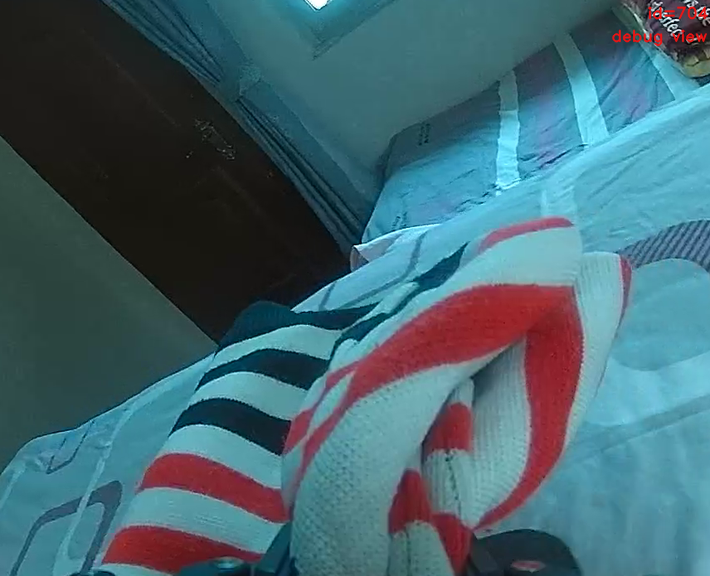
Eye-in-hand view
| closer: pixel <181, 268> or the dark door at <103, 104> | the dark door at <103, 104> |
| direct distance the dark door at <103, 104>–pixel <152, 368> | 1.09 m |
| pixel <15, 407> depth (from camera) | 1.95 m |
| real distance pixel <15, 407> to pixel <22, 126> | 1.14 m |
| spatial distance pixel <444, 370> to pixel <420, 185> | 1.41 m |
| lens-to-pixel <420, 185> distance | 1.50 m |
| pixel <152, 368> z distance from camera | 2.48 m |
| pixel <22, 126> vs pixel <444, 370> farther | pixel <22, 126> |
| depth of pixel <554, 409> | 0.13 m |
